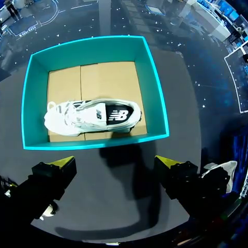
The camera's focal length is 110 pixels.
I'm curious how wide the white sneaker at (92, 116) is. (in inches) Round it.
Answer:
Roughly 3 in.
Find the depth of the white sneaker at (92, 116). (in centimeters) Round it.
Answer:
It's 26 cm away.
